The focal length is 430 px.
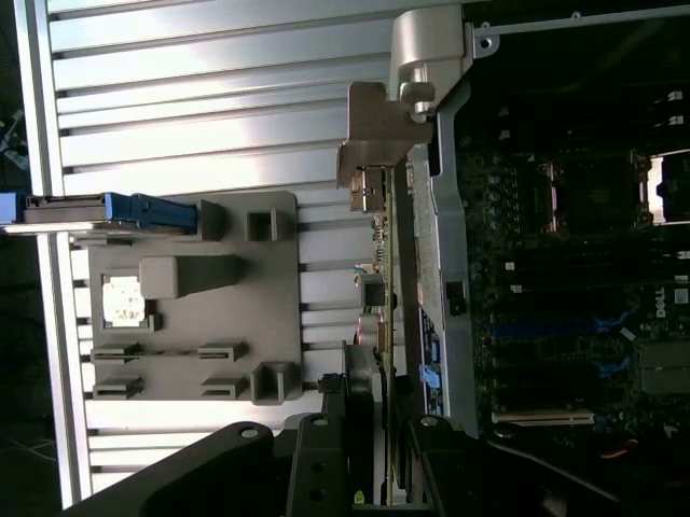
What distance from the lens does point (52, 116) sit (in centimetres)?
44.3

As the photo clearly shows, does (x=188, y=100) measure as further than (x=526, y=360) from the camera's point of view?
Yes

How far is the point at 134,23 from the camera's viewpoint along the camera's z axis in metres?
0.431

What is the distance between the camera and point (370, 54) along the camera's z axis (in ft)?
1.337

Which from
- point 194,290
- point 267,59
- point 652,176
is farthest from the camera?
point 267,59

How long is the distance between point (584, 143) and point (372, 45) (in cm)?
21.7

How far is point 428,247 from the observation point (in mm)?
293

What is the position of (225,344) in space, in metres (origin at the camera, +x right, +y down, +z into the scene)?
(-0.117, 0.080, 0.420)

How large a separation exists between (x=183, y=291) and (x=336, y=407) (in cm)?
20.5

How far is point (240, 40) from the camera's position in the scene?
42.0 cm

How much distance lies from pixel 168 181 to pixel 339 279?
0.202 m

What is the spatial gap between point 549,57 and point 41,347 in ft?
5.280

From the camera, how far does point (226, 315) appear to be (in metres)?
0.427

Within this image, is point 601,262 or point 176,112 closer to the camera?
point 601,262

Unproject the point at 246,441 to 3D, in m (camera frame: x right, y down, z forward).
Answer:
(-0.022, 0.040, 0.096)

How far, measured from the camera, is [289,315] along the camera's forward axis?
422 mm

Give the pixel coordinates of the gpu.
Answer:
(377, 287)

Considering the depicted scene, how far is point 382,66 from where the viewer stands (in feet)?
1.336
